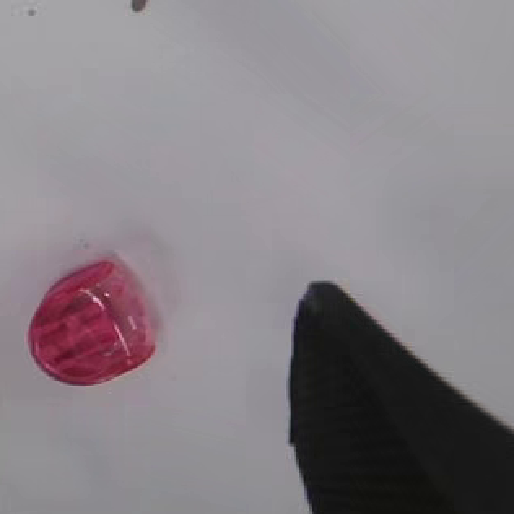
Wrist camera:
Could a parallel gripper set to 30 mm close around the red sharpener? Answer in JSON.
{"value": false}

